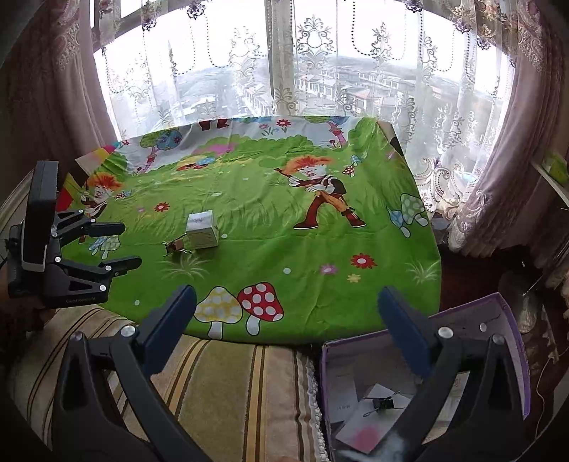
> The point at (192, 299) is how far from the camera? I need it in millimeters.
104 mm
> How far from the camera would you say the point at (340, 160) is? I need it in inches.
20.0 in
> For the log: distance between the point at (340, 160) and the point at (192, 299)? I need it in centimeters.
49.0 cm
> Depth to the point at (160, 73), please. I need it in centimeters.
51.5 cm
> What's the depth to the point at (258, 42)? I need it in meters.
0.515 m
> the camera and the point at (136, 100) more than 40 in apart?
no
